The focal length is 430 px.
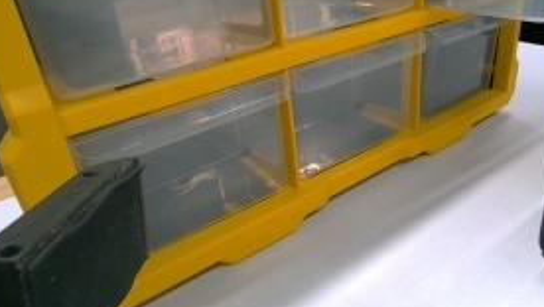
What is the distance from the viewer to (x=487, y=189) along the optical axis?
0.983ft

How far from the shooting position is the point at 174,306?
0.241 metres

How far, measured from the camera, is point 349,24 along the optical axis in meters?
0.269

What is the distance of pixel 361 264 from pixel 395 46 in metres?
0.146

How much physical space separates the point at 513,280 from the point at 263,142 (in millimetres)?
161

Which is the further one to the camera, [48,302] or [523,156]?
[523,156]

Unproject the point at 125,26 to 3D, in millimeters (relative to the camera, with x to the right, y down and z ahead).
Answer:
(-65, -57, 194)

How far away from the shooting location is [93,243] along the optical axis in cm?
7.5

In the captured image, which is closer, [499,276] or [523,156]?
[499,276]

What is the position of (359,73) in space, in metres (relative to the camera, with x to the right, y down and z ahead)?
(0.057, -0.051, 0.272)

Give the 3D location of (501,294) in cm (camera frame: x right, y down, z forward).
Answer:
(12.2, 7.5, 22.0)

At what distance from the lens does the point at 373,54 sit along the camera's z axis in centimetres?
27.6

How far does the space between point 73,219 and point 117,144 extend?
136 millimetres

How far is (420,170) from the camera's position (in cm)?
33.2

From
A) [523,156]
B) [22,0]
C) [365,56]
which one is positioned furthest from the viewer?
[523,156]

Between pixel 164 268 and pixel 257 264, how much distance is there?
0.183 ft

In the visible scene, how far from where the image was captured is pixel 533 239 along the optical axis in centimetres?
25.2

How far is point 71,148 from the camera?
7.53 inches

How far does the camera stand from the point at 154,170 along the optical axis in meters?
0.230

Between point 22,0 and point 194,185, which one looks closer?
point 22,0

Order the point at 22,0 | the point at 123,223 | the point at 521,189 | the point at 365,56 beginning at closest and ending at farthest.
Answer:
the point at 123,223 → the point at 22,0 → the point at 365,56 → the point at 521,189

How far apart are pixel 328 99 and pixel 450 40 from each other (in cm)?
11.3

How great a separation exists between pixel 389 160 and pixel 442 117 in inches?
2.88
